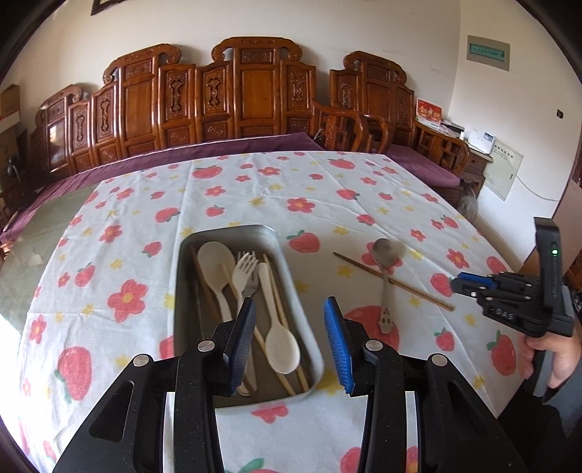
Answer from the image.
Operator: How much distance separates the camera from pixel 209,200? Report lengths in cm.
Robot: 42.3 cm
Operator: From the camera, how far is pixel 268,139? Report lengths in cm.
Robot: 109.3 cm
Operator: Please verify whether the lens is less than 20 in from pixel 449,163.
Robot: no
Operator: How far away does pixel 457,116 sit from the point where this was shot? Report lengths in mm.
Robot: 1327 mm
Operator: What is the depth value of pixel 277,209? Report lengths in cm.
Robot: 41.2 cm
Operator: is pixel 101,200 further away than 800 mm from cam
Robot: no
